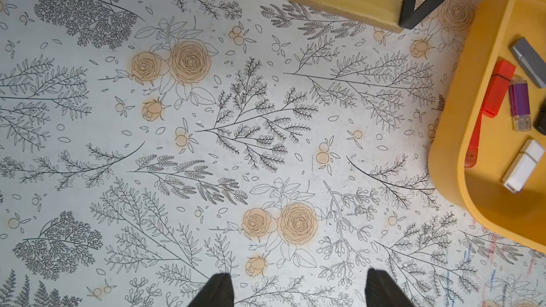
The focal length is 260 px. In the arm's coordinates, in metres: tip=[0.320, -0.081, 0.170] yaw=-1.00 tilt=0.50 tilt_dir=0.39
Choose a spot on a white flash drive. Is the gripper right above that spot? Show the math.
White flash drive: pixel (518, 174)
Going straight down, the gripper lands at: (278, 194)
Gap right in the picture ≈ 0.244 m
Gap up in the picture ≈ 0.015 m
Picture right, in the arm's axes = (cos(yaw), sin(yaw)) = (cos(-1.00), sin(-1.00)) = (0.540, -0.841)
Picture up, in the arm's axes = (-sin(yaw), cos(yaw)) = (0.841, 0.540)
Move = gap right * picture right + gap up * picture up = 0.244 * (0.540, -0.841) + 0.015 * (0.841, 0.540) = (0.144, -0.197) m
New position = tip + move = (0.320, -0.081) + (0.144, -0.197) = (0.464, -0.278) m
Distance to move = sqrt(0.144^2 + (-0.197)^2) = 0.244 m
Lined up (within 0.02 m)? 0.244 >= 0.02, so no
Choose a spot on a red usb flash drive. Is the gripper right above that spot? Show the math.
Red usb flash drive: pixel (503, 73)
Going straight down, the gripper lands at: (278, 194)
Gap right in the picture ≈ 0.227 m
Gap up in the picture ≈ 0.111 m
Picture right, in the arm's axes = (cos(yaw), sin(yaw)) = (cos(-1.00), sin(-1.00)) = (0.540, -0.841)
Picture up, in the arm's axes = (-sin(yaw), cos(yaw)) = (0.841, 0.540)
Move = gap right * picture right + gap up * picture up = 0.227 * (0.540, -0.841) + 0.111 * (0.841, 0.540) = (0.216, -0.131) m
New position = tip + move = (0.320, -0.081) + (0.216, -0.131) = (0.536, -0.212) m
Distance to move = sqrt(0.216^2 + (-0.131)^2) = 0.253 m
Lined up (within 0.02 m)? 0.253 >= 0.02, so no
